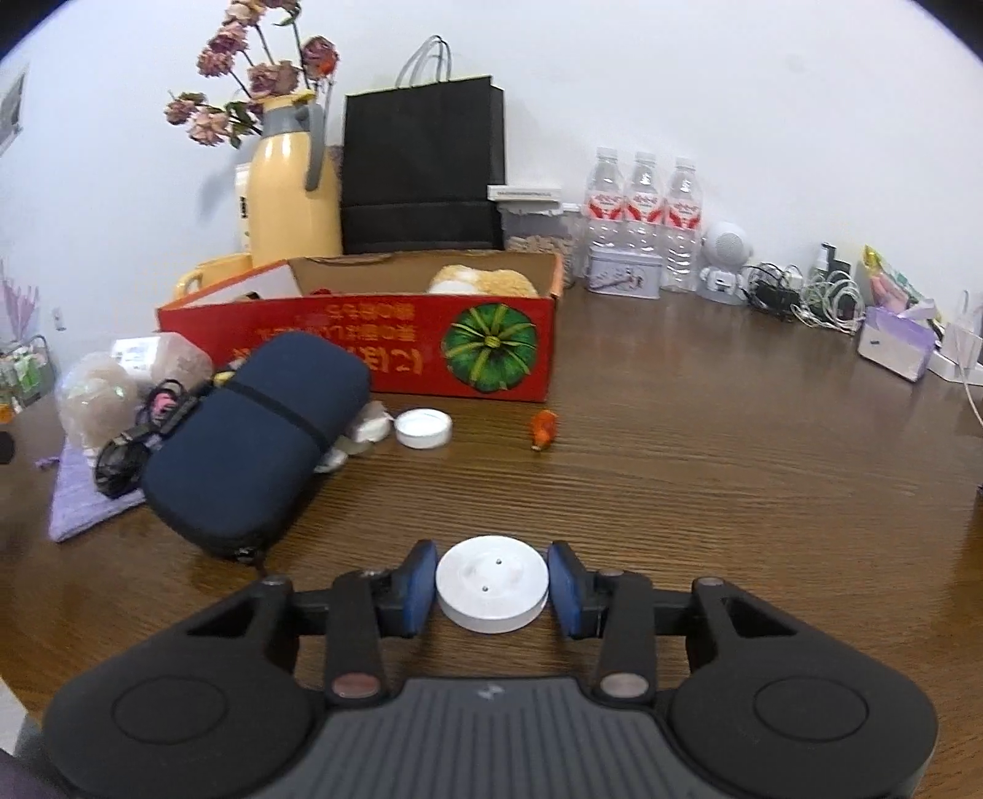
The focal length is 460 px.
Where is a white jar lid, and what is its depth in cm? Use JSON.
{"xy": [423, 429], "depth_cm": 24.8}
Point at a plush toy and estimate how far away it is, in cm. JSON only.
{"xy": [486, 280], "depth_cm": 40.6}
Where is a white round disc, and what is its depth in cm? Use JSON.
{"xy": [492, 582], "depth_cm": 13.6}
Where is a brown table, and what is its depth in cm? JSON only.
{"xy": [706, 468], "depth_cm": 23.3}
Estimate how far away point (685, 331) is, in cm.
46.5
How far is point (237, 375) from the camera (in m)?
0.209
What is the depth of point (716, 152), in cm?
56.8
